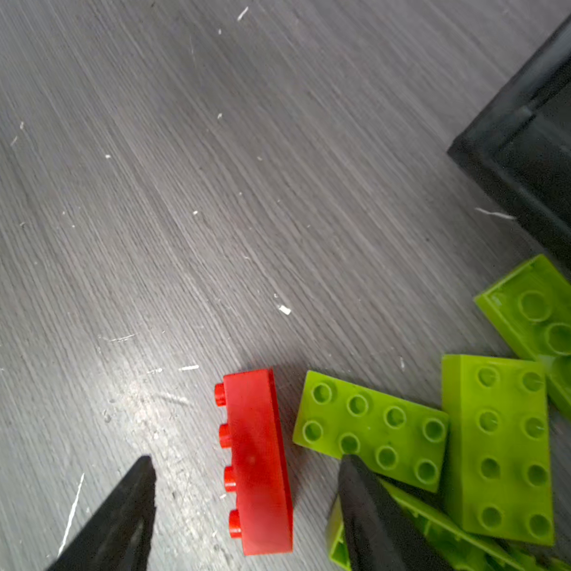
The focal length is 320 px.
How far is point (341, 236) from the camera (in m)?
0.169
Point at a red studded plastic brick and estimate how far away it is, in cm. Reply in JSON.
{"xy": [255, 477], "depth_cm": 12.6}
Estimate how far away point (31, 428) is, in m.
0.175
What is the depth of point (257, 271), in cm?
17.2
